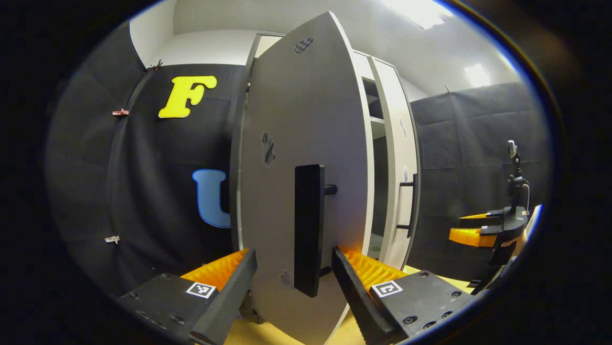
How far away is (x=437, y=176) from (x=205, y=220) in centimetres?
176.2

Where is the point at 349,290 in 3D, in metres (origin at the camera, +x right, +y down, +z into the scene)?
(0.032, 0.092, 0.087)

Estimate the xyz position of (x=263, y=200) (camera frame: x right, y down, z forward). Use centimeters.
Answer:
(-7.0, 5.4, 26.9)

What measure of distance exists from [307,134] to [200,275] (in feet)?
0.64

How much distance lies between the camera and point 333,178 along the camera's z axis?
0.17 m

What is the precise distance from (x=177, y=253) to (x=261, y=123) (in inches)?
34.26

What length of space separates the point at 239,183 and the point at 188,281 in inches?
11.57

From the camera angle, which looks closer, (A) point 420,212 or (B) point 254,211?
(B) point 254,211

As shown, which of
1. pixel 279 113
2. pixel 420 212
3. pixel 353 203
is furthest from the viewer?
pixel 420 212

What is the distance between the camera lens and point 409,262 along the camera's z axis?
1.23 meters

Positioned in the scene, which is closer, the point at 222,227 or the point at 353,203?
the point at 353,203

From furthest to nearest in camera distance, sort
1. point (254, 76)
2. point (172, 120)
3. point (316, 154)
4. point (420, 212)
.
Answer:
point (420, 212)
point (172, 120)
point (254, 76)
point (316, 154)

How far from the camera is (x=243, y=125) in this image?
0.35m

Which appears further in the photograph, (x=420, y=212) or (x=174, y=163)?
(x=420, y=212)

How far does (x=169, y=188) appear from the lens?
0.60 meters

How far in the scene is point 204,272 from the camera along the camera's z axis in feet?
0.27

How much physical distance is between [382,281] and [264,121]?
29.7 centimetres

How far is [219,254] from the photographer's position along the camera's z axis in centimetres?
69.8

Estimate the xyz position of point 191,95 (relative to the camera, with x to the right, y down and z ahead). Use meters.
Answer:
(-0.605, -0.470, 0.657)

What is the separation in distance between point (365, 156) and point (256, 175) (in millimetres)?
204

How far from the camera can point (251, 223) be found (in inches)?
11.89

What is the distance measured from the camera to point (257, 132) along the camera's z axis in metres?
0.30

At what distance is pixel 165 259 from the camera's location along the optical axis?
0.53 meters
